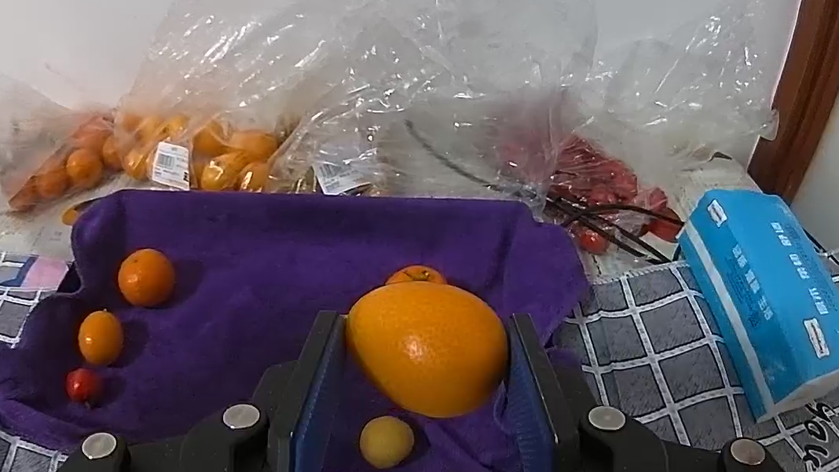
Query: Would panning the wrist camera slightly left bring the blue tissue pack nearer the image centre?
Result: no
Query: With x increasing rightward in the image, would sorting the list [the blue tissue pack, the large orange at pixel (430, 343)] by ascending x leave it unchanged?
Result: no
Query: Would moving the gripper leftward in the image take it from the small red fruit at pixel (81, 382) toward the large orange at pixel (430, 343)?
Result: no
